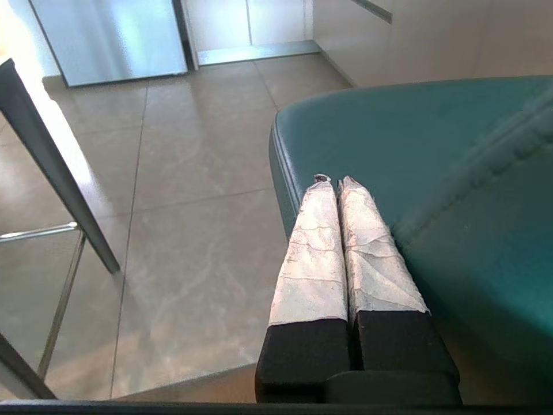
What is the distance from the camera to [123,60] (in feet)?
6.611

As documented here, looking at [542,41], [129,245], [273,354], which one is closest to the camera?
[273,354]

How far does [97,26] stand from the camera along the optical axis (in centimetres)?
189.1

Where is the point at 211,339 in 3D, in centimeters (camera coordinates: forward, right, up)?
(87.7, -15.1, -30.8)

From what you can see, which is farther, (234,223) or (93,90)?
(93,90)

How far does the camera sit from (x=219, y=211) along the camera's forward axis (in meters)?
1.229

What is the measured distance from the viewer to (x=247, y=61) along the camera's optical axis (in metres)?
2.254

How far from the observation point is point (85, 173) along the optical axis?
4.742 ft

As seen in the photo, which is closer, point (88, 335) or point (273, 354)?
point (273, 354)

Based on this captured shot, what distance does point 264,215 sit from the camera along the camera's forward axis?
119.9 centimetres

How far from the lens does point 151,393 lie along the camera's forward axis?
78.7 centimetres

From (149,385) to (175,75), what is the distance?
1785mm

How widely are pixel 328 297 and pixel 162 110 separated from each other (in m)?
1.887

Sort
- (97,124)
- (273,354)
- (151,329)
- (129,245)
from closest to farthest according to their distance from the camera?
(273,354) < (151,329) < (129,245) < (97,124)

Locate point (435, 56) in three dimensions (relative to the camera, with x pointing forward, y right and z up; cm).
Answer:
(102.7, 45.6, 43.3)

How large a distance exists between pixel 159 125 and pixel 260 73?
70.5 cm

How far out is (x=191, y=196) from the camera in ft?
4.262

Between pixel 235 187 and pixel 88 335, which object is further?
pixel 235 187

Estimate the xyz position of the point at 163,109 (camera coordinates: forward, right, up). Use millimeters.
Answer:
(1833, -540, 474)

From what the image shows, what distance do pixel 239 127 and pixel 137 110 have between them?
22.10 inches

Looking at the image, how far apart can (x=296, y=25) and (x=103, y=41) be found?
1.040 meters

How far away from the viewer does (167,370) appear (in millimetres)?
829

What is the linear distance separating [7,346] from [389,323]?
670mm
